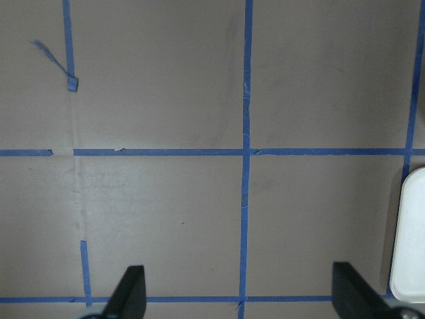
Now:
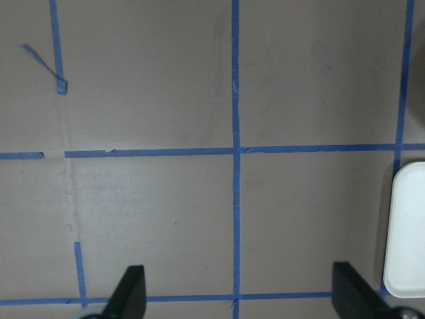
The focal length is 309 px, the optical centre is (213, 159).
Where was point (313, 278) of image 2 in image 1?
[320, 281]
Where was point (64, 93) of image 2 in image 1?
[75, 90]
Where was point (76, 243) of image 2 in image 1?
[82, 242]
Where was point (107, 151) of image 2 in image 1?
[116, 150]
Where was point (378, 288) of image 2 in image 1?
[383, 293]
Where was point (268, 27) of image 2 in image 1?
[281, 29]
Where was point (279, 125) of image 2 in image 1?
[290, 128]
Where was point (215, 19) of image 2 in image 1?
[228, 20]
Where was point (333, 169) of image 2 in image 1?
[342, 173]
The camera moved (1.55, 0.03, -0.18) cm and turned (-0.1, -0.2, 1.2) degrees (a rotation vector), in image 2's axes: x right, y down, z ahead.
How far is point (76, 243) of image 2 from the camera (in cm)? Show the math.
Same point in image 1: (82, 242)
Lens distortion: small
Corrected for the turn = (82, 242) rotated by (0.1, 0.2, -1.2) degrees = (85, 244)
Disparity in x = 85 - 76 = 9 px, too small to triangulate
Depth by eye ~ 47.6 cm
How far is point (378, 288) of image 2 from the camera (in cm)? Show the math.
Same point in image 1: (383, 293)
Lens distortion: small
Corrected for the turn = (383, 293) rotated by (0.1, 0.2, -1.2) degrees = (387, 289)
Disparity in x = 387 - 378 = 9 px, too small to triangulate
Depth by eye ~ 50.0 cm
